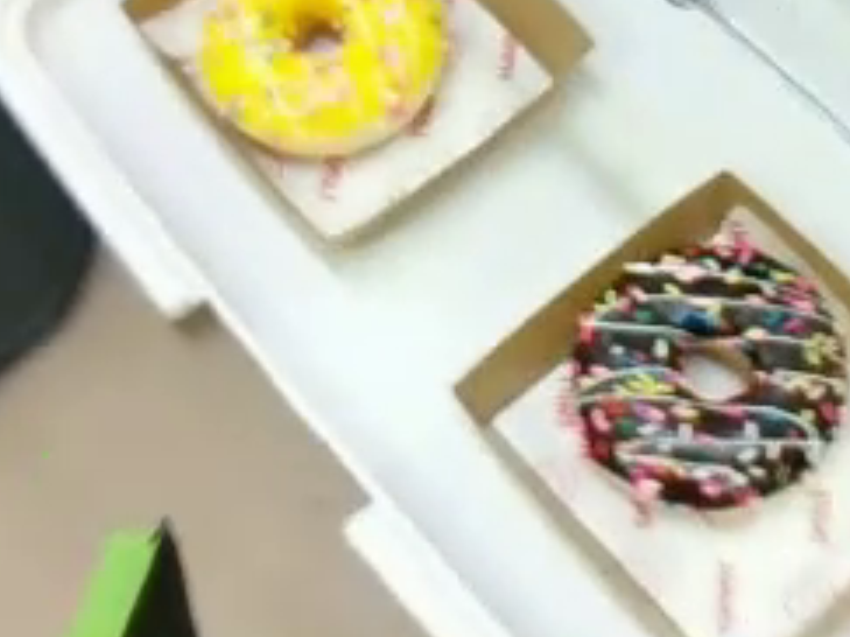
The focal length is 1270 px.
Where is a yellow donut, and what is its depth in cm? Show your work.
Pixel: (323, 33)
Endpoints: (204, 45), (445, 45)
Size in the image = 445 − 204 = 241 px
Physical size ≈ 9.2 cm
Depth = focal length × physical size ÷ size in the image = 1270 × 9.2 ÷ 241 = 48.5 cm
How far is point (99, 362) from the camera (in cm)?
43.5
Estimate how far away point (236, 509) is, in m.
0.415
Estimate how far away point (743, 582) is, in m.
0.404
